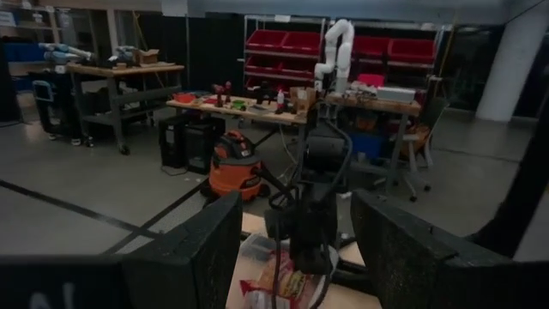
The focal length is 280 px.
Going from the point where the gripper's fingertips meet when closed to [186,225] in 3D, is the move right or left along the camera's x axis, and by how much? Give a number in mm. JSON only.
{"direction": "left", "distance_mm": 35}

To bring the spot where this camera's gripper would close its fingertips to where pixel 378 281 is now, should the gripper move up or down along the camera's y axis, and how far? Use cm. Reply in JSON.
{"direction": "down", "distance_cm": 2.0}

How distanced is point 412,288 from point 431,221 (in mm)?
2877

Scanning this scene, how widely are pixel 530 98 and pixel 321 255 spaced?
6983mm

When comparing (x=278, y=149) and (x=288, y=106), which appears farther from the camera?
(x=278, y=149)

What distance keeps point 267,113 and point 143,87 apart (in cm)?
198.3

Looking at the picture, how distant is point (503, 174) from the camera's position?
11.970 ft

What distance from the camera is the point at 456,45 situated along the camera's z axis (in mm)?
4962

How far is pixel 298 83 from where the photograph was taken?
4.47m

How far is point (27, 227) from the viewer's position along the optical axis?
2123mm

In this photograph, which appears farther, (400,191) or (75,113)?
(75,113)

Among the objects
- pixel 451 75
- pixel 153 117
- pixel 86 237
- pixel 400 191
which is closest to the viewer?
pixel 86 237

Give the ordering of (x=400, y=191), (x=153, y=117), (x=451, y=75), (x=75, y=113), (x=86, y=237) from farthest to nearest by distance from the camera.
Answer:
(x=451, y=75) > (x=153, y=117) > (x=75, y=113) > (x=400, y=191) > (x=86, y=237)

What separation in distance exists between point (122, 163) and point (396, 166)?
308.9 centimetres

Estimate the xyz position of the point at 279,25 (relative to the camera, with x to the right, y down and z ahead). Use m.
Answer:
(0.052, -2.254, 4.741)

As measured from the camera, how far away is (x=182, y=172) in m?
3.17

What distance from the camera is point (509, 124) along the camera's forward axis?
19.003 ft

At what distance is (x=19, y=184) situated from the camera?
2687mm

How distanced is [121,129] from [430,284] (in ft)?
13.01

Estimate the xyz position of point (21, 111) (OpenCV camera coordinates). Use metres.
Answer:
(-3.962, -0.712, 4.279)

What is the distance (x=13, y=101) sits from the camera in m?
4.11

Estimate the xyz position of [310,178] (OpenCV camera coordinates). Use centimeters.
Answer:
(5.6, 3.5, 44.5)

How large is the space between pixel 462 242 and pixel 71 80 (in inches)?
170.51

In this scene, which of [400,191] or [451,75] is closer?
[400,191]

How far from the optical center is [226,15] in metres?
4.78

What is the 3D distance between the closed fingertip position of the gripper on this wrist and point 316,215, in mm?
319

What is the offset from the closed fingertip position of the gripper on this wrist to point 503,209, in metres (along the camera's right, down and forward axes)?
(0.421, 0.080, 0.410)
